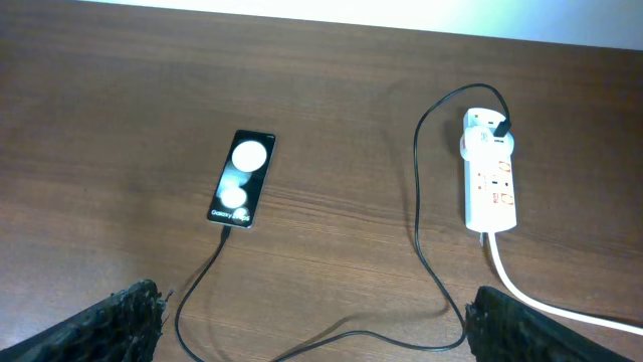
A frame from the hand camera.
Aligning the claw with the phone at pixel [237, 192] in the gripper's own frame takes 12.9 cm left and 15.7 cm down.
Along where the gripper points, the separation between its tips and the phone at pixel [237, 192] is 38.1 cm.
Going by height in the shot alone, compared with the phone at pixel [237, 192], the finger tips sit lower.
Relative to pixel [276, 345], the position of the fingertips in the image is higher.
